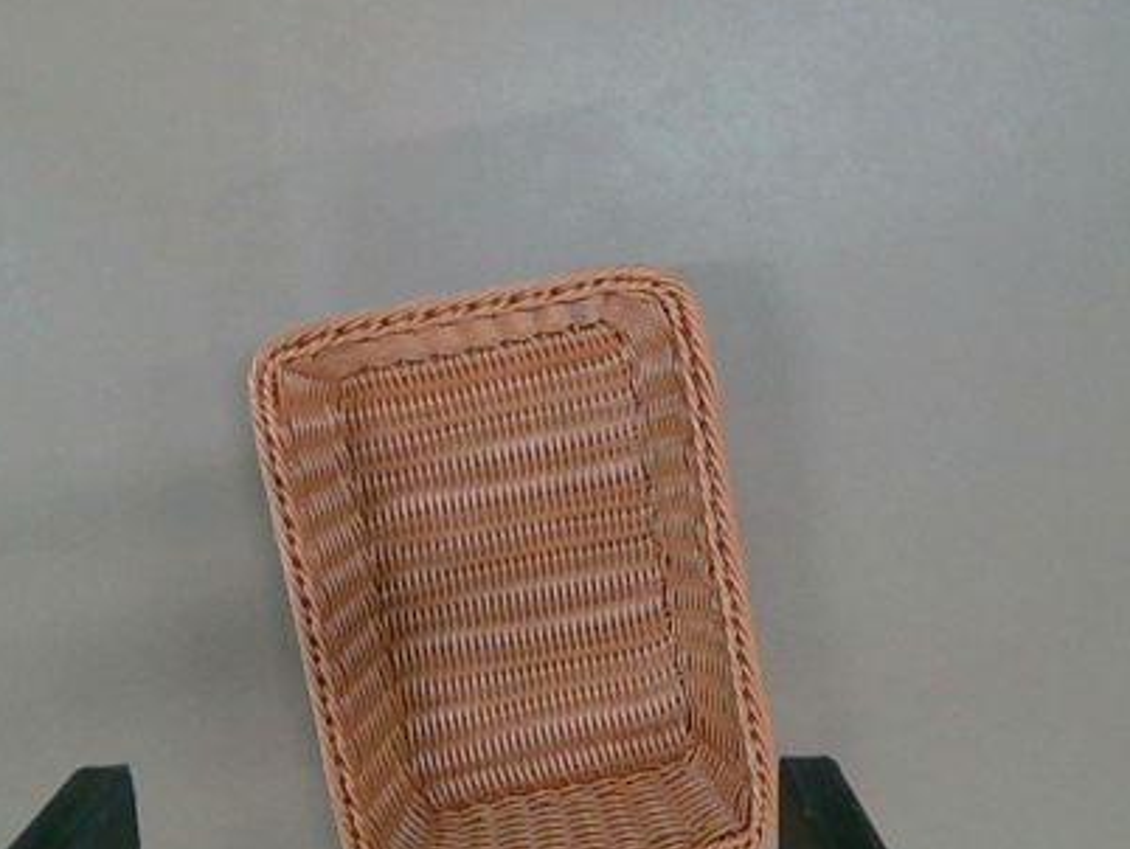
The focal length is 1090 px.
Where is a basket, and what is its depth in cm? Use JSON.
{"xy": [498, 462], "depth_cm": 63.1}
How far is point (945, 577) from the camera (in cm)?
63.5
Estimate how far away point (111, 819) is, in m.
0.139
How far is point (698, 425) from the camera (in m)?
0.558
